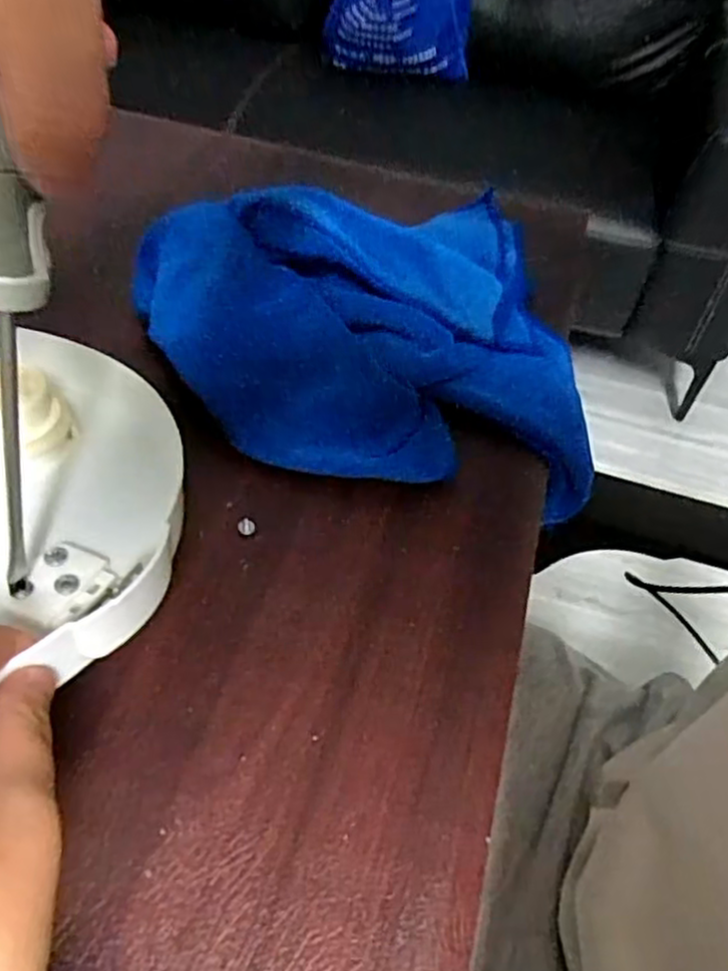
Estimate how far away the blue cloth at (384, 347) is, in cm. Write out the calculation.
Opposite edges: (158, 350), (569, 350)
Actual span ≈ 21.7 cm
Apparent span = 569 - 158 = 411 px
Focal length ≈ 720 px
Distance = focal length × actual span / apparent span = 720 × 21.7 / 411 = 38.0 cm
